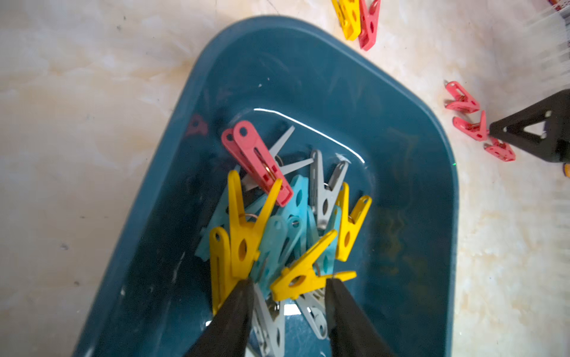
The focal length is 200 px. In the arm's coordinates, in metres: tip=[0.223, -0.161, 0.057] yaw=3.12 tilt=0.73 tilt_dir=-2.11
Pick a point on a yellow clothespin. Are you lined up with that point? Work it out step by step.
Yellow clothespin: pixel (296, 278)
Where the gripper would land if lowered straight down: (272, 275)
Gap right in the picture: about 0.015 m
Gap up in the picture: about -0.004 m
Picture right, in the arm's axes = (cos(yaw), sin(yaw)) = (cos(3.12), sin(3.12)) = (-1.000, 0.022)
Picture up, in the arm's axes = (-sin(yaw), cos(yaw)) = (-0.022, -1.000)
Move = gap right * picture right + gap up * picture up = 0.015 * (-1.000, 0.022) + (-0.004) * (-0.022, -1.000) = (-0.015, 0.004) m
Target = tip + move = (0.223, -0.161) + (-0.015, 0.004) = (0.208, -0.157) m
Distance to move = sqrt((-0.015)^2 + 0.004^2) = 0.016 m
Lined up (within 0.02 m)? 0.016 < 0.02, so yes
